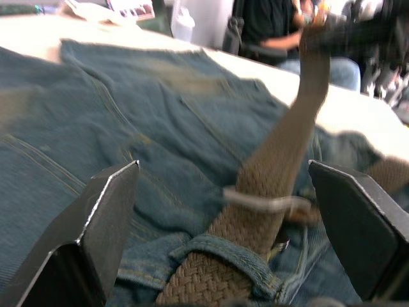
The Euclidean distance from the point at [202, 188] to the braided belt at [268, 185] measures 56 mm.
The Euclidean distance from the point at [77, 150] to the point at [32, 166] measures 36 mm.
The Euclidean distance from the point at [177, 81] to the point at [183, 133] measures 150 mm.
